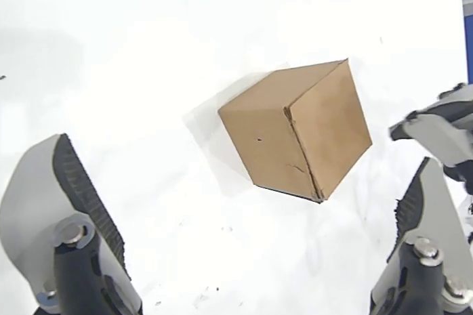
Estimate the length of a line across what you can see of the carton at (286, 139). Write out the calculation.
Real size ≈ 11.2 cm
Endpoints: (237, 155), (364, 116)
Apparent size = √((364 − 237)² + (155 − 116)²) = 133 px
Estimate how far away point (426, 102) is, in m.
0.52
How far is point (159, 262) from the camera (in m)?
0.25
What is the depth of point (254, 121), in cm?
24.9
